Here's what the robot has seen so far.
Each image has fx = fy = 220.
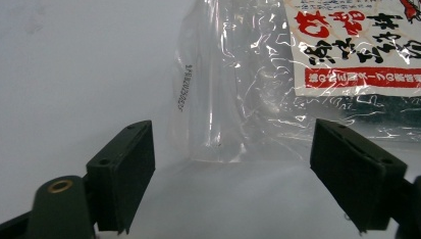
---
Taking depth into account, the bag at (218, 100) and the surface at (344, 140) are 8.8 cm apart.
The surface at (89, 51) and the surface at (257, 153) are 14.9 cm apart.
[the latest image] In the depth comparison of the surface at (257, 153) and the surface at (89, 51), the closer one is the surface at (257, 153).
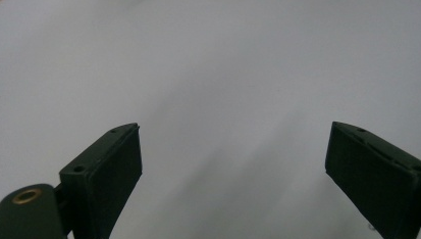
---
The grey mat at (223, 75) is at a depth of 16.5 cm.
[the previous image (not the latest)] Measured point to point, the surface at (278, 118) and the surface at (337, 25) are 8.6 cm apart.
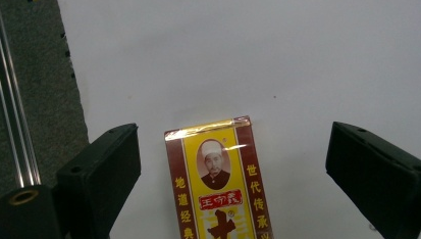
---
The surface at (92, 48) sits 19.0 cm from the camera.
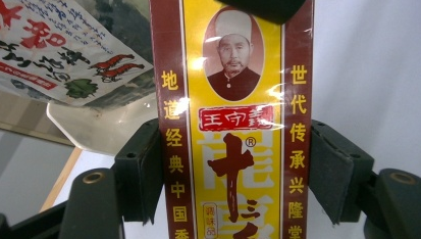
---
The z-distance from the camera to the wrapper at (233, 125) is 7.6 cm.
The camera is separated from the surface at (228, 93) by 7.4 cm.
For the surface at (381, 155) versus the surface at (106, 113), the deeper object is the surface at (106, 113).
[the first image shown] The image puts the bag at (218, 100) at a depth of 15.4 cm.
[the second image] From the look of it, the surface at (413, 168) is 6.2 cm from the camera.
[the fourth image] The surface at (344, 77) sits 17.8 cm from the camera.
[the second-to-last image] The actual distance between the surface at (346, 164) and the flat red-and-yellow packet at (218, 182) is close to 7.7 cm.
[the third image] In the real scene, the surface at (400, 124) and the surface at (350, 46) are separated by 6.7 cm, point to point.
